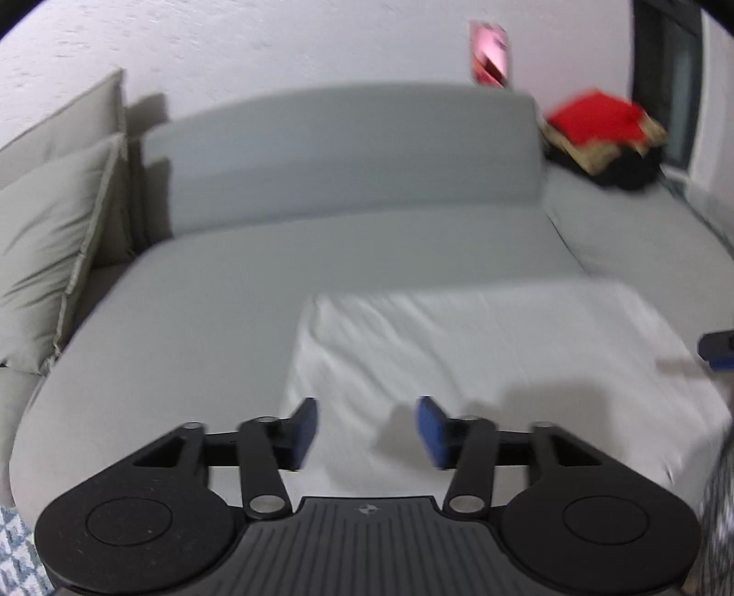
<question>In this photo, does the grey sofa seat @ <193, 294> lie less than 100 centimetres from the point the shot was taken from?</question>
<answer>Yes.</answer>
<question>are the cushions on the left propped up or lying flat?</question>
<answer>propped up</answer>
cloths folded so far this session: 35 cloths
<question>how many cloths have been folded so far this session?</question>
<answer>35 cloths have been folded so far.</answer>
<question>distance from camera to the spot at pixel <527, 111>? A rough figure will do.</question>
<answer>The camera is 53 centimetres from the spot at pixel <527, 111>.</answer>
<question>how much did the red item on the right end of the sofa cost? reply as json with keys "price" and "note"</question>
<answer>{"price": null, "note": "can't tell the price from a photo"}</answer>
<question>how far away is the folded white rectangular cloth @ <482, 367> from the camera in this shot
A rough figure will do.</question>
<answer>The depth is 28 centimetres.</answer>
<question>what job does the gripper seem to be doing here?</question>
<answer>it looks like it's folding or straightening a white cloth on a sofa.</answer>
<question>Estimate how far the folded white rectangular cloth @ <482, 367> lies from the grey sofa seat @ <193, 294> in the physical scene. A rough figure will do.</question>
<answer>About 38 centimetres.</answer>
